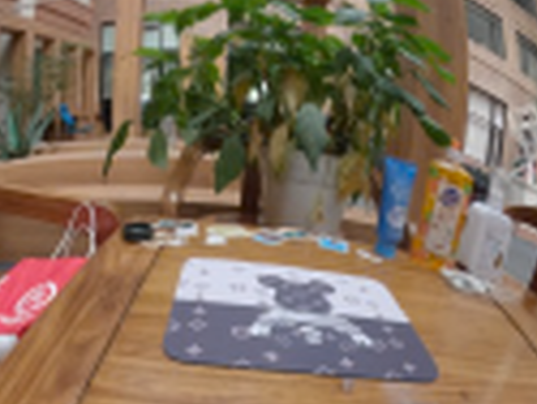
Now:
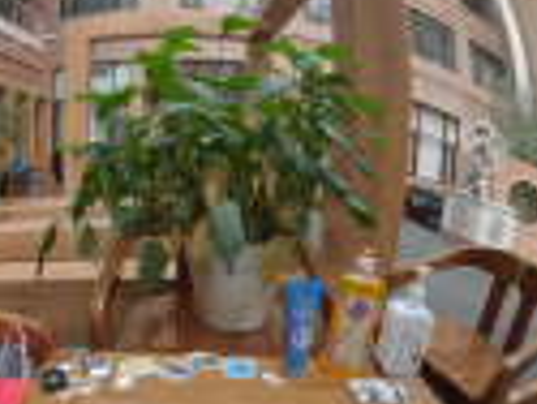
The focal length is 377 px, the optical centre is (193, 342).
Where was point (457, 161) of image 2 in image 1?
[504, 143]
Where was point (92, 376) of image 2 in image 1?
[178, 234]
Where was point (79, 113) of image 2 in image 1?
[131, 62]
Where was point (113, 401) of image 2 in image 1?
[207, 252]
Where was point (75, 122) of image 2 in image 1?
[126, 70]
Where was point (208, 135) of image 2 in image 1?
[288, 48]
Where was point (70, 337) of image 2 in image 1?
hidden
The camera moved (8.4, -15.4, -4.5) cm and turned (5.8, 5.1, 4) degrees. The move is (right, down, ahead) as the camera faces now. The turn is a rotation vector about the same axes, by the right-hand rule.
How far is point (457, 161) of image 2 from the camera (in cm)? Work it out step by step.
In image 1: (504, 143)
Lens distortion: too large to triangulate
Depth by eye ≈ 538.0 cm
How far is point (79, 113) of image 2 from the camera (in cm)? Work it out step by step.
In image 1: (131, 62)
Lens distortion: too large to triangulate
Depth by eye ≈ 359.6 cm
